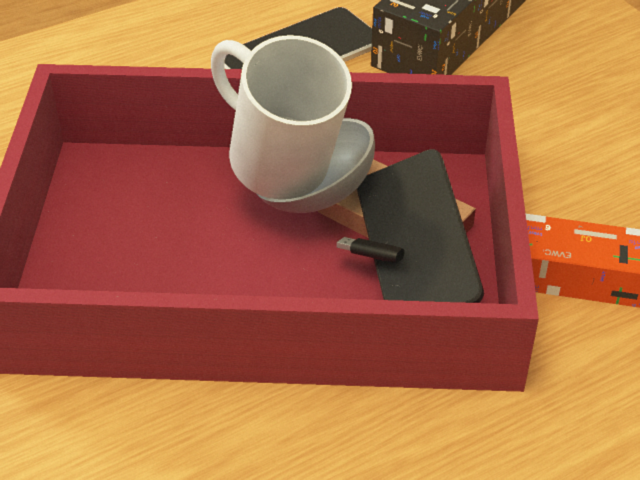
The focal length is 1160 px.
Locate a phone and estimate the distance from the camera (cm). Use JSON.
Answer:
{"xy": [423, 231], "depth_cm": 85.3}

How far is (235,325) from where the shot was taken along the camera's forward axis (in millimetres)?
762

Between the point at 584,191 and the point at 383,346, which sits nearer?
the point at 383,346

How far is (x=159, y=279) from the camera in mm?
869

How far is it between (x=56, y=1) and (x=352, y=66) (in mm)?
1958

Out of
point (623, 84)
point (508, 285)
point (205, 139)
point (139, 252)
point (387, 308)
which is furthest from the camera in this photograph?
point (623, 84)

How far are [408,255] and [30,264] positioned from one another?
0.29 metres

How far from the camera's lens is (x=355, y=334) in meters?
0.76

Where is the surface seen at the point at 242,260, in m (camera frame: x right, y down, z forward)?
(-0.059, 0.016, 0.883)

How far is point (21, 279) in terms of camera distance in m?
0.87

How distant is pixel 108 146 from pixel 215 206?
12.0 centimetres

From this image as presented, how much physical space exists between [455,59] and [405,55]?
49 mm

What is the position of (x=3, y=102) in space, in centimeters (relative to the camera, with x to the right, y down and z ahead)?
(-28.0, -12.2, 102.6)

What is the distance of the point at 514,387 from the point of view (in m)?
0.80

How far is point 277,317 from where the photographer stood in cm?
75.5

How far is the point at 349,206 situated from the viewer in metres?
0.90

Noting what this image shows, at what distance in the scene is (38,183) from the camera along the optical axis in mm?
909

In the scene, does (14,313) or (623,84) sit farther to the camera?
(623,84)
